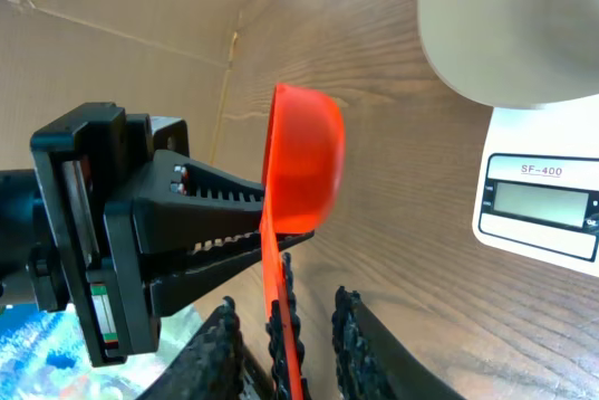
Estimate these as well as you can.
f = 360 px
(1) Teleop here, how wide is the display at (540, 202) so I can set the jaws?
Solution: Approximately 0.019 m.
